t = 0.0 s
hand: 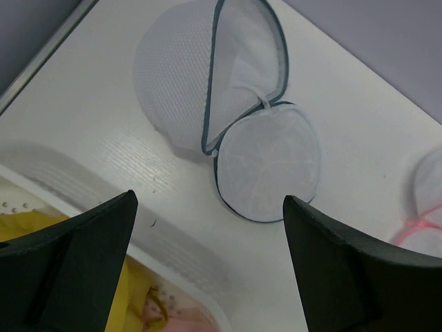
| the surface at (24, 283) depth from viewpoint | 6.6 centimetres. |
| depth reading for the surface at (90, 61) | 34.5 centimetres. |
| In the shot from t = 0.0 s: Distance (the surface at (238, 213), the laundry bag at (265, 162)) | 7.8 centimetres. |
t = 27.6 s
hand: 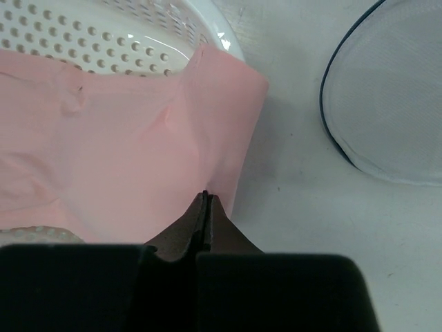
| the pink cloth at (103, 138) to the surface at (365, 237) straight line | 25.9 centimetres. |
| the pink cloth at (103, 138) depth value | 22.9 centimetres. |
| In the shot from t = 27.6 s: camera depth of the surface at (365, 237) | 26.0 centimetres. |
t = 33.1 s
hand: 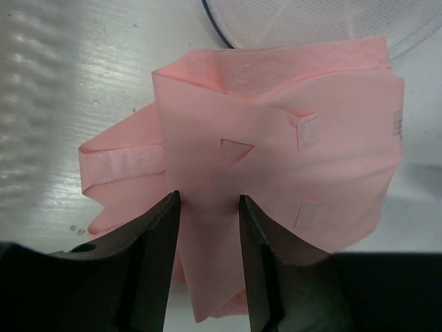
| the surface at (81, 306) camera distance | 5.3 centimetres. |
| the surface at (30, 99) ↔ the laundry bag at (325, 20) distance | 19.9 centimetres. |
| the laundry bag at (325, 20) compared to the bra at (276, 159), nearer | The bra. |
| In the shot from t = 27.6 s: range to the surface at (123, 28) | 21.2 centimetres. |
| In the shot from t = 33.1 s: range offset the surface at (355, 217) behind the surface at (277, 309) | 12.1 centimetres. |
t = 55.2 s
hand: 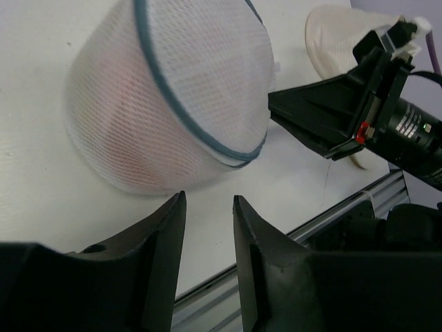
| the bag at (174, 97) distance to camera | 15.8 centimetres. |
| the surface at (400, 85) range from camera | 23.6 centimetres. |
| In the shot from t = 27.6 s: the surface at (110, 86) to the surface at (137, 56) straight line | 3.2 centimetres. |
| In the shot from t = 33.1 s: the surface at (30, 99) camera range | 15.3 centimetres. |
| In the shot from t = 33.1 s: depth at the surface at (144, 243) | 8.3 centimetres. |
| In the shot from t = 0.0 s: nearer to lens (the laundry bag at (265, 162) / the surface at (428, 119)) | The laundry bag at (265, 162). |
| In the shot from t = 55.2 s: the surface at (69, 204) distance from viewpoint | 24.6 centimetres. |
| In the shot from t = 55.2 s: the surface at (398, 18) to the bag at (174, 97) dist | 48.0 centimetres. |
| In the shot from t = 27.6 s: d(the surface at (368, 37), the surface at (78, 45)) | 23.0 centimetres. |
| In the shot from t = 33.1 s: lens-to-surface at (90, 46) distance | 15.8 centimetres. |
